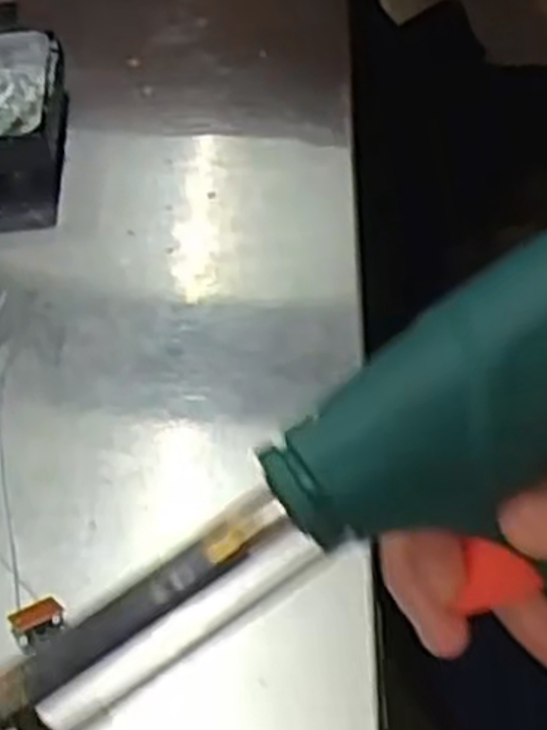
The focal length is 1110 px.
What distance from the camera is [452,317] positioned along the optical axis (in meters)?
0.241

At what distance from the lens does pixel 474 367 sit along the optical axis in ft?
0.761

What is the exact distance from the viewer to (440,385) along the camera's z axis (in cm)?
23.4

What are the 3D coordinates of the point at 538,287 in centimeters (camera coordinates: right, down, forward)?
(5.4, -1.5, 23.4)

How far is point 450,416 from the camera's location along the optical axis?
0.758 feet

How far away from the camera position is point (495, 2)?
2.790 ft

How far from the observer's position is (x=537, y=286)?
0.234 meters

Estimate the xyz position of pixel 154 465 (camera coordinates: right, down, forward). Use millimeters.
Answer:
(-42, 36, 394)

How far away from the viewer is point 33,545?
38.0cm

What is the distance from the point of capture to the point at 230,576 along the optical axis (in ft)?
0.794

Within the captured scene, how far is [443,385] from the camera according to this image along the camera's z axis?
234 mm
